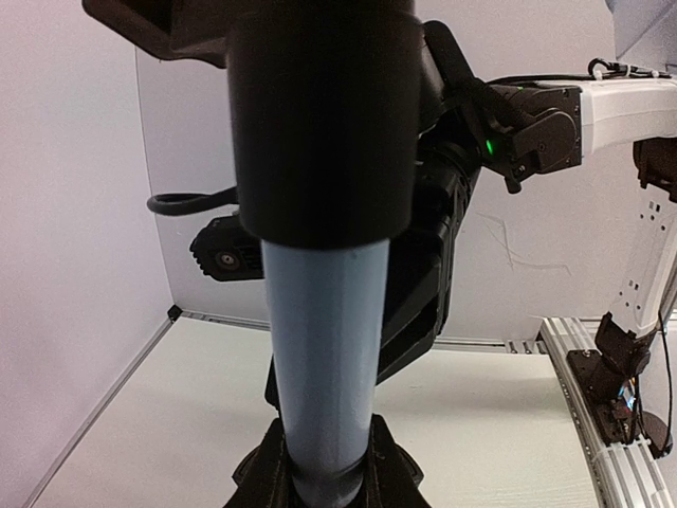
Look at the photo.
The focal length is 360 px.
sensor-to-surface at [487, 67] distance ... 448 millimetres
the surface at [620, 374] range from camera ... 376 millimetres
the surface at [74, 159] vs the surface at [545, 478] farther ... The surface at [74, 159]
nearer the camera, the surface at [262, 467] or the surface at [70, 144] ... The surface at [262, 467]
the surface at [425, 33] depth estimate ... 173 millimetres
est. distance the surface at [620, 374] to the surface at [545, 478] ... 186 millimetres
